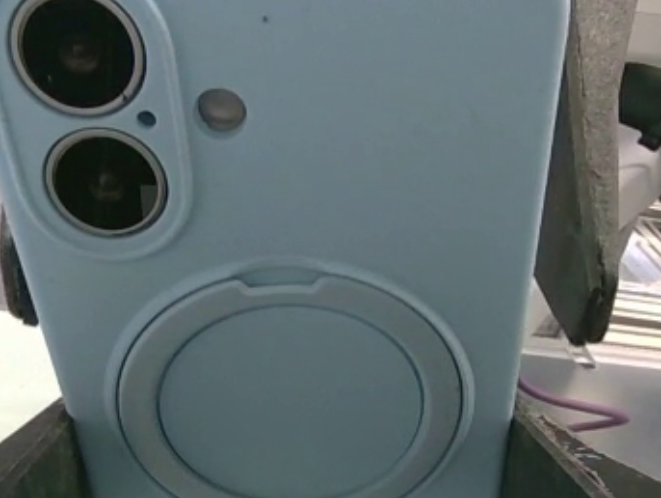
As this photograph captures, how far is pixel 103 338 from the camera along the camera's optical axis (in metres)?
0.112

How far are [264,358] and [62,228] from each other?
1.39 inches

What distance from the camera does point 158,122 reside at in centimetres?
9.7

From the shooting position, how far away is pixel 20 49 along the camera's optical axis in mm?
93

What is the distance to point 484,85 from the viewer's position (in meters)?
0.099

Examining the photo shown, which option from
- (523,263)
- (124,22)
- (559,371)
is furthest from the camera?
(559,371)

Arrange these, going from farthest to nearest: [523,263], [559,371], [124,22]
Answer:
[559,371] > [523,263] > [124,22]

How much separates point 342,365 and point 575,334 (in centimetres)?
4.3

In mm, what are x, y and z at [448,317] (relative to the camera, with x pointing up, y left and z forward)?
(-11, -18, 114)

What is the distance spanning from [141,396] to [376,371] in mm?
37

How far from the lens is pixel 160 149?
99mm

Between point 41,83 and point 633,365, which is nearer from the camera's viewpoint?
point 41,83

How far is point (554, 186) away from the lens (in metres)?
0.135

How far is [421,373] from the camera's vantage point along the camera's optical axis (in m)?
0.118

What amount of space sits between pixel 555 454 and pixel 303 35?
65 millimetres

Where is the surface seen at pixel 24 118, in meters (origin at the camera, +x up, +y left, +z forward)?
(0.017, 0.039, 0.096)

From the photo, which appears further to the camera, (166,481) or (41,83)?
(166,481)

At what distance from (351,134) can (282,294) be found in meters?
0.026

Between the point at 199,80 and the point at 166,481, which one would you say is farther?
the point at 166,481

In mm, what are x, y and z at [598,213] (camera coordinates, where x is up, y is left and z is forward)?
(6, -45, 128)

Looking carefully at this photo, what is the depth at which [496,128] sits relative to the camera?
10.1 cm

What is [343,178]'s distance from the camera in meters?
0.103
